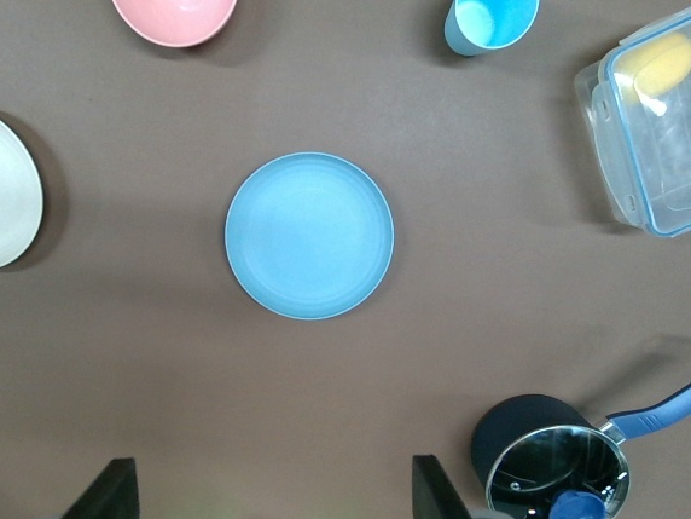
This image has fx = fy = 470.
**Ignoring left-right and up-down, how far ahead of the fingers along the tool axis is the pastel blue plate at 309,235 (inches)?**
16.6 in or so.

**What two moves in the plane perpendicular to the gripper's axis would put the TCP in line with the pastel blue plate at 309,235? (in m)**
The gripper should go 0.018 m right and 0.081 m up.

